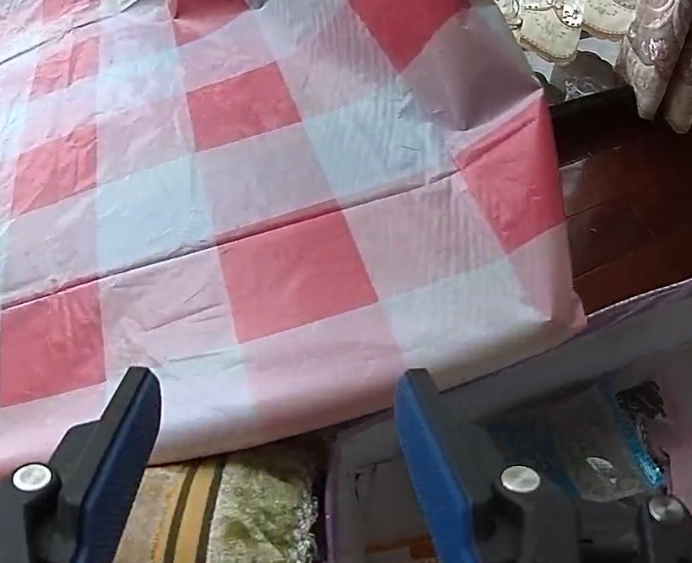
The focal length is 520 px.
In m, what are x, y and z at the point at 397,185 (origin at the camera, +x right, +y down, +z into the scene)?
(0.023, -0.043, 0.230)

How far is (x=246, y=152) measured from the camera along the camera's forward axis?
24.7cm

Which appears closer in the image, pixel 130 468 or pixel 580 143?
pixel 130 468

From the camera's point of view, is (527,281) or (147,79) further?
(147,79)

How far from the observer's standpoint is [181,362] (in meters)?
0.191

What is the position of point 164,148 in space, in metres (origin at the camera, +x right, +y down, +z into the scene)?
(-0.094, -0.069, 0.253)

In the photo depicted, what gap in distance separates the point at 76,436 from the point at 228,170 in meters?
0.177

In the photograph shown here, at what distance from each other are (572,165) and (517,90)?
946 mm

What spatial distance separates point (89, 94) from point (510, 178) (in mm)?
256

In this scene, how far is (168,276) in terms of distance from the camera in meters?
0.213

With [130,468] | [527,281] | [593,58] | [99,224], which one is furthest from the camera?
[593,58]

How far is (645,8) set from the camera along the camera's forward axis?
0.829 meters

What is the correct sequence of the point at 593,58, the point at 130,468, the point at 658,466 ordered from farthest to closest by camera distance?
the point at 593,58 > the point at 658,466 > the point at 130,468

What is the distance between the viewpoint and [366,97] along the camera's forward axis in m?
0.255

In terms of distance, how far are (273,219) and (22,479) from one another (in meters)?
0.168

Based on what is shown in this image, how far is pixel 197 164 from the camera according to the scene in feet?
0.805

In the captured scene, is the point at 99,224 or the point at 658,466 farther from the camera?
the point at 658,466

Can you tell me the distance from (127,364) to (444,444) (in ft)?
0.474

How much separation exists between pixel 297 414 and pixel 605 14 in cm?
116.5

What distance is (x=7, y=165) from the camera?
261 mm

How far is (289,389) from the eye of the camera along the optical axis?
0.183 meters

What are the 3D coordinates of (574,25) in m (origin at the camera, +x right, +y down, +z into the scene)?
(0.491, -0.514, 0.912)

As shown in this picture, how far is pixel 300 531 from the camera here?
0.170m
